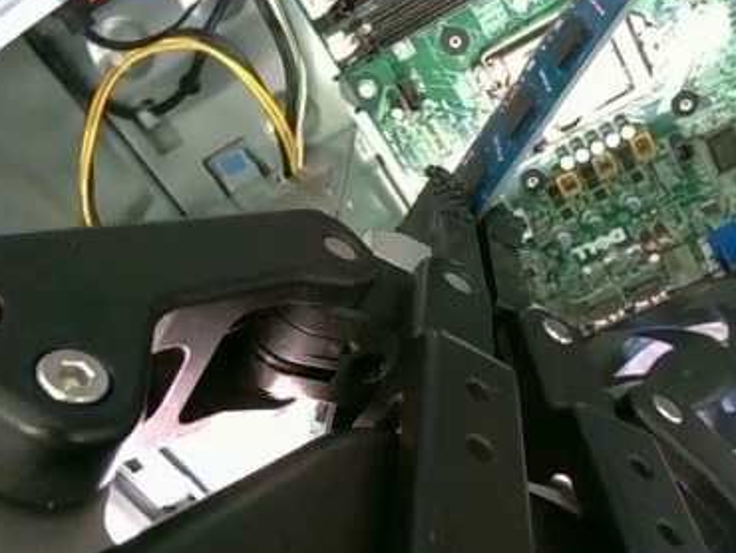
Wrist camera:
**Question:** Out of pixel (x=472, y=504) and pixel (x=683, y=293), which one is the farther away?
**Answer:** In this photo, of pixel (x=472, y=504) and pixel (x=683, y=293), the more distant one is pixel (x=683, y=293).

**Question:** what is distance of pixel (x=538, y=193) to the camera
**Answer:** The depth of pixel (x=538, y=193) is 0.368 m.

**Question:** Answer this for the image: pixel (x=536, y=40) closer to the camera than pixel (x=631, y=408)? True or false?
**Answer:** false

**Question:** Pixel (x=142, y=394): more than 0.06 m from the lens or not? True or false?
**Answer:** true

**Question:** In this picture, how far from the camera is pixel (x=209, y=339)?
**Answer:** Relative to the camera, pixel (x=209, y=339) sits at a depth of 0.099 m.

**Question:** Checking: how far is pixel (x=209, y=339) from pixel (x=538, y=193)?
**Answer:** The estimated distance from pixel (x=538, y=193) to pixel (x=209, y=339) is 0.290 m.

**Question:** dist pixel (x=142, y=394) to pixel (x=472, y=504)?
**Answer:** The segment joining pixel (x=142, y=394) and pixel (x=472, y=504) has a length of 0.033 m.

